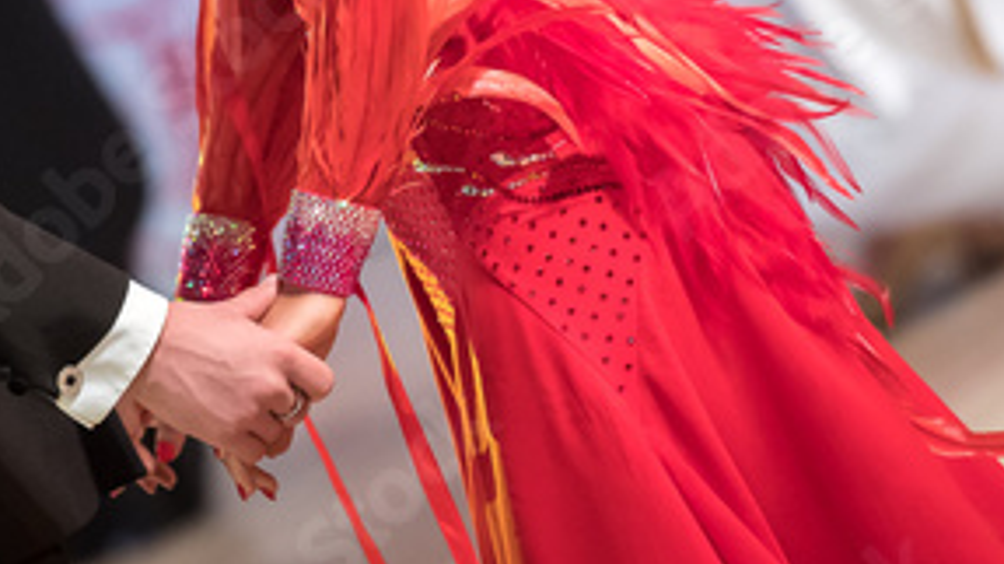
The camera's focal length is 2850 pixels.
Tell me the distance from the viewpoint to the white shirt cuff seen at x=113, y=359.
Roughly 1.89 m

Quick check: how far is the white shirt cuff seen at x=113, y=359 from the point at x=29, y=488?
Roughly 0.13 m

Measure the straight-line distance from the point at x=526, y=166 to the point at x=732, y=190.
Roughly 0.15 m

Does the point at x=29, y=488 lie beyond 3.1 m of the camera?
No

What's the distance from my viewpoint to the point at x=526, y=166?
Roughly 1.99 m

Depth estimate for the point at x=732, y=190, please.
Roughly 1.99 m

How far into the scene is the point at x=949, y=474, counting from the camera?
Roughly 1.94 m

